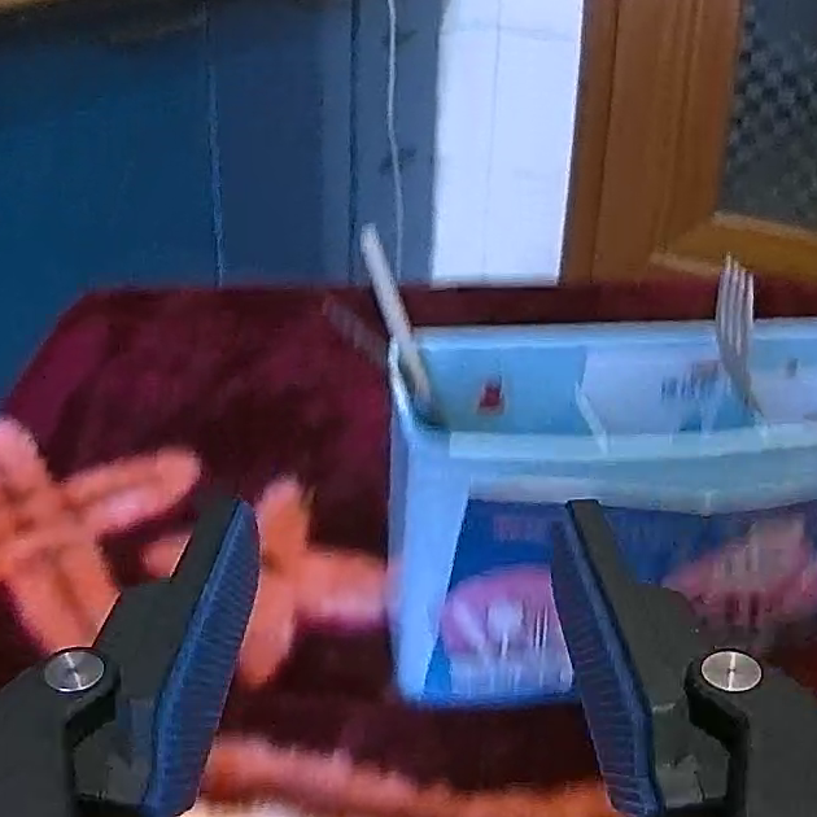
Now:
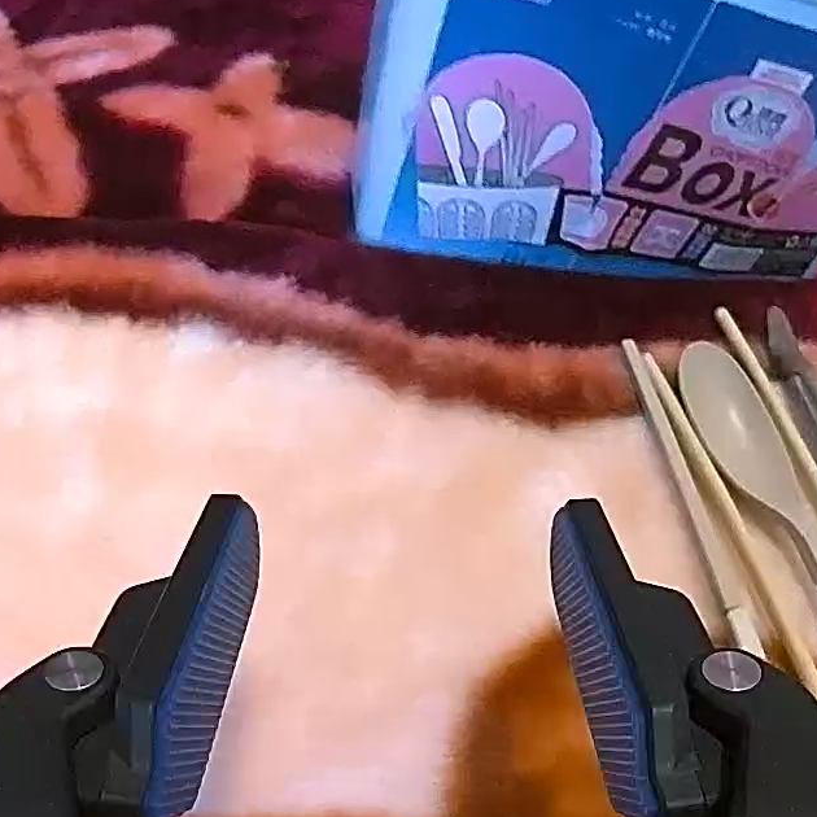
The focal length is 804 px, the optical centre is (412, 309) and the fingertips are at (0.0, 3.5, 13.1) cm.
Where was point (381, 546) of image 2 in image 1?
out of view
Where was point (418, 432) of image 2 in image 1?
out of view
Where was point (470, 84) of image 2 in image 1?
[486, 593]
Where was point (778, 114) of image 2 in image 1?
[777, 552]
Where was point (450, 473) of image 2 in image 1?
out of view
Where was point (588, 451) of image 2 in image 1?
out of view
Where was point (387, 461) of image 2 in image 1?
out of view
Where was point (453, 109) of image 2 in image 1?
[474, 613]
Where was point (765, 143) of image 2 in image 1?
[767, 581]
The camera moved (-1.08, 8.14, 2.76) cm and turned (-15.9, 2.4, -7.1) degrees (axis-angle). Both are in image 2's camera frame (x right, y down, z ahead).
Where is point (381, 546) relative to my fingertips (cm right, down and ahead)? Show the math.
Match in image 1: out of view, so can't triangulate
Depth by eye ~ 17.7 cm
Right of the camera ~ -0.7 cm
Down from the camera ~ 5.4 cm
Offset = (right, down, depth) - fingertips = (-0.7, 5.4, 17.7) - (0.0, 3.5, 13.1) = (-0.7, 1.9, 4.6) cm
Between the fingers? no
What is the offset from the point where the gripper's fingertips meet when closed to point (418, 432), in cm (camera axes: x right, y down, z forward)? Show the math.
Match in image 1: out of view, so can't triangulate
Depth by eye ~ 20.1 cm
Right of the camera = (x - centre x) * depth / focal length = (418 - 412) * 20.1 / 804 = 0.2 cm
Down from the camera = (y - centre y) * depth / focal length = (432 - 309) * 20.1 / 804 = 3.1 cm
Offset = (right, down, depth) - fingertips = (0.2, 3.1, 20.1) - (0.0, 3.5, 13.1) = (0.2, -0.4, 7.0) cm
Between the fingers? no
